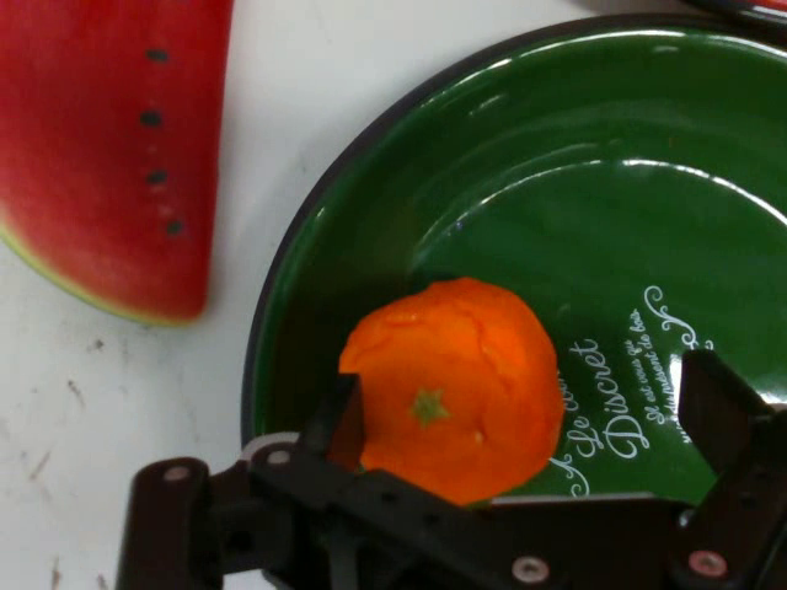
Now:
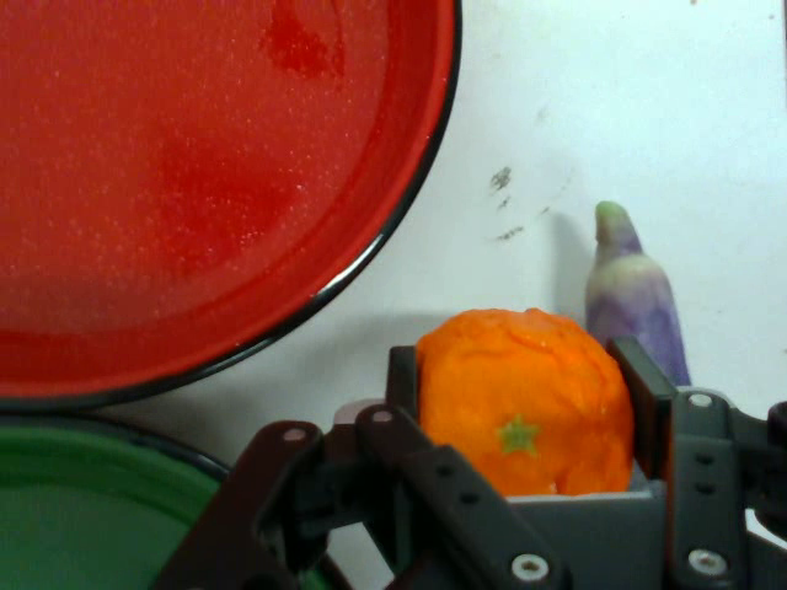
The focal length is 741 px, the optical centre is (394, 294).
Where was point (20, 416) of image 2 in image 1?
[744, 26]
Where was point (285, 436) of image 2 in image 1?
on the gripper
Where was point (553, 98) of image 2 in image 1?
out of view
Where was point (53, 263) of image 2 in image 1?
out of view
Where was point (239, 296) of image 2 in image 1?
out of view
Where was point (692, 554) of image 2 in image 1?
on the gripper
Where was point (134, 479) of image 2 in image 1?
out of view
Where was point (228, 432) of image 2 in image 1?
out of view
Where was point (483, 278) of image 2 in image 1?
out of view
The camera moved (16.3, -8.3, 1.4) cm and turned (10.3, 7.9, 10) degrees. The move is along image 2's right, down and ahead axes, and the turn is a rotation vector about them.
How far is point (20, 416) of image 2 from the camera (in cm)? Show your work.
Same point in image 1: (744, 26)
Lens distortion: small
With the camera's turn undone = (744, 26) rotated by (-10.3, -7.9, -10) degrees = (577, 135)
Shift in x = 577 − 20 = 557 px
Pixels from centre = 577 − 394 = 183 px
Depth = (focal length × move right − pixels from centre × move ahead) ÷ shift = (741 × 16.3 − 183 × 1.4) ÷ 557 = (12078.3 − 256.2) ÷ 557 = 11822.1 ÷ 557 = 21.2 cm
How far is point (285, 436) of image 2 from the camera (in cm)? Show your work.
Same point in image 1: it moves with the camera, so can't triangulate
Estimated depth ≈ 13.9 cm
